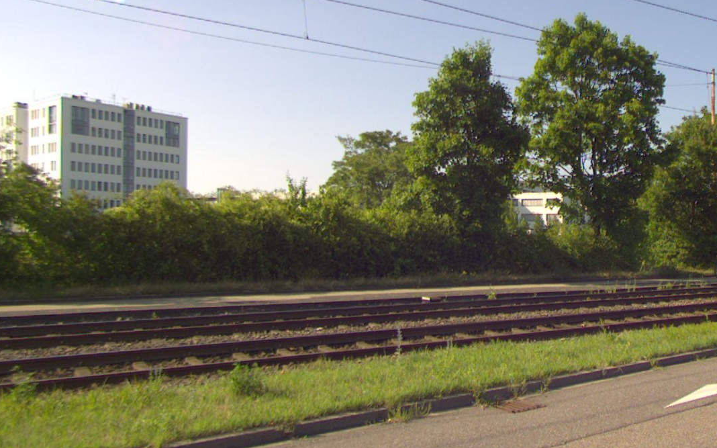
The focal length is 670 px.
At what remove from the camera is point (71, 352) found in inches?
400

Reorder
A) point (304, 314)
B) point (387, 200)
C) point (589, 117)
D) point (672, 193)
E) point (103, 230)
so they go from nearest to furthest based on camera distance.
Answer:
point (304, 314), point (103, 230), point (387, 200), point (589, 117), point (672, 193)

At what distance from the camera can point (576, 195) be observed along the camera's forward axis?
96.5 feet

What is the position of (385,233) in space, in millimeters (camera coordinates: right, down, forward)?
(1024, 339, 25020)

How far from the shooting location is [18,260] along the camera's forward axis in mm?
19939

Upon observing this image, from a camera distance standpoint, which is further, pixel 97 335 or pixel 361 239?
pixel 361 239

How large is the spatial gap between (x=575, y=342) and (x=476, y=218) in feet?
56.5

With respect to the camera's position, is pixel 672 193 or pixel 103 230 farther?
pixel 672 193

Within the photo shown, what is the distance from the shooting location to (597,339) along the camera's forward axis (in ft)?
31.3

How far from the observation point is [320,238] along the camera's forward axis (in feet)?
76.1

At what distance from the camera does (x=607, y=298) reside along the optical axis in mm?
16781

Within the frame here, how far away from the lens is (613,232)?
3085cm

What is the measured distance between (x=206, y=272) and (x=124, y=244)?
2415mm

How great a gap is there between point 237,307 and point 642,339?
28.9 feet

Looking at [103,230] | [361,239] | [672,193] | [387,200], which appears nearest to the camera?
[103,230]

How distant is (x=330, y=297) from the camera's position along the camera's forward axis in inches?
721

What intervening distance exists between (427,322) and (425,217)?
12815mm

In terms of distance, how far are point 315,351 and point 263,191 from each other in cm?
1562

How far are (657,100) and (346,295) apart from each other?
19.2 metres

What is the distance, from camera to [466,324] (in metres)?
12.2

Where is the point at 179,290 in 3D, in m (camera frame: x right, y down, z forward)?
(-5.07, 1.86, 20.22)

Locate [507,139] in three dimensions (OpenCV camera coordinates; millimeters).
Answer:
(5704, -3130, 25149)

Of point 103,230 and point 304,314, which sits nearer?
point 304,314
